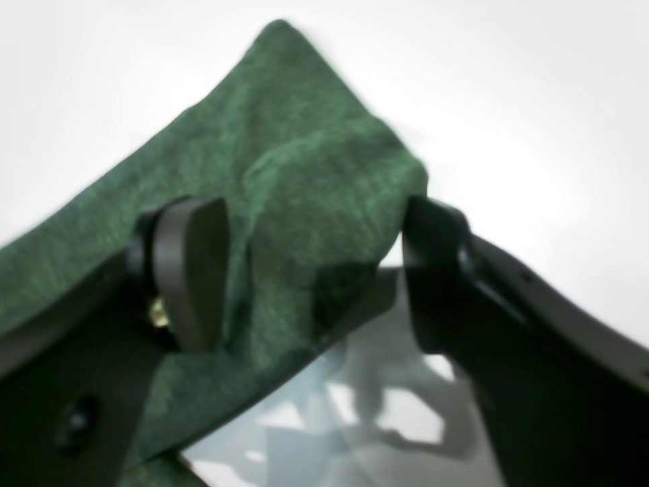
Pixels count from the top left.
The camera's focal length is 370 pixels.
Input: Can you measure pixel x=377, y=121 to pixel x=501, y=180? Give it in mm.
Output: around 44 mm
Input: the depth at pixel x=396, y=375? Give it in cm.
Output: around 12.4 cm
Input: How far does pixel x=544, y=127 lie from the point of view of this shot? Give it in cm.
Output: around 11.2 cm
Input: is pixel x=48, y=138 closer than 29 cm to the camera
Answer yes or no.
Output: yes
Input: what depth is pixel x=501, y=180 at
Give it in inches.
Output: around 4.5 in
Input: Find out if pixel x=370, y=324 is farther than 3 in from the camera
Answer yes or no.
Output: yes
